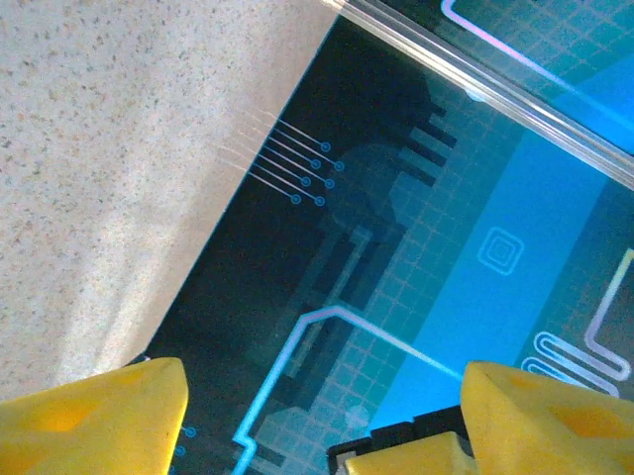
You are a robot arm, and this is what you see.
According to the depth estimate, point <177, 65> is 23.2 cm from the camera.
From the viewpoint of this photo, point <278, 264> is 69.2 cm away.
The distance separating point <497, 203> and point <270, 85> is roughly 49.1 cm.
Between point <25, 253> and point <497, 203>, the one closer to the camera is point <25, 253>.
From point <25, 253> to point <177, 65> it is 13.5 cm.
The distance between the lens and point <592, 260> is 73.8 cm.
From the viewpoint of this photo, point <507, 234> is 72.8 cm away.
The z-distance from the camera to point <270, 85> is 47.1 cm.
